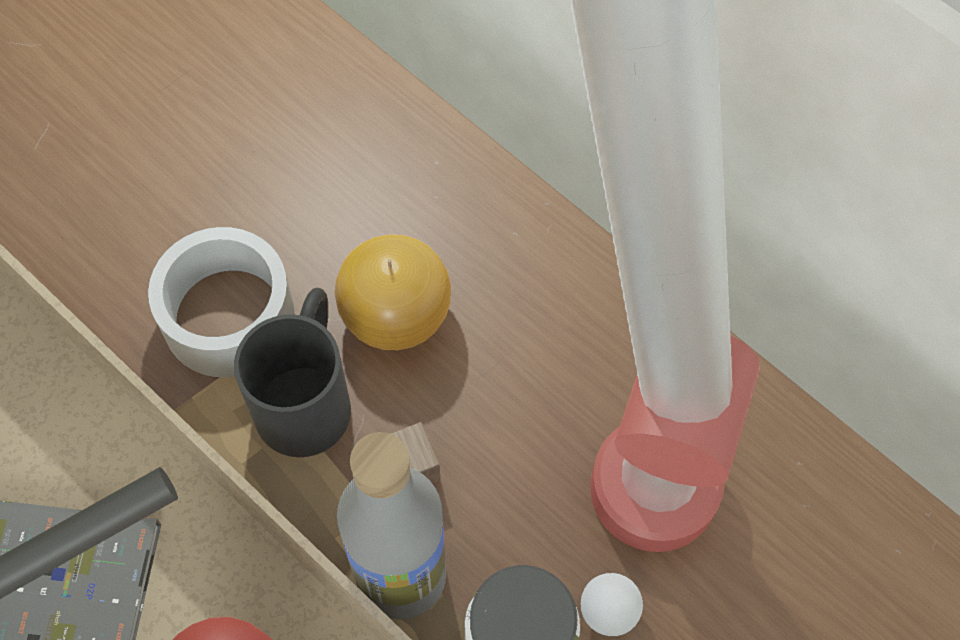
dist the bottle at pixel [392, 528] to the mug at pixel [295, 377]? No need to be exact. 10 inches
distance from camera to pixel [623, 502]? No need to be exact. 34 inches
In this photo, does the ball at pixel [611, 604] lie less than 65 inches from the point the shot was taken from? yes
camera distance: the bottle at pixel [392, 528] less than the mug at pixel [295, 377]? yes
Work out how much farther pixel [495, 103] lies from the camera than pixel [351, 503] does. No need to be exact. 21 inches
which one is more distant pixel [649, 347] or pixel [178, 459] pixel [178, 459]
Camera distance of pixel [112, 281]? No need to be exact. 38 inches
depth from camera for pixel [225, 543]
No need to be exact. 35 inches
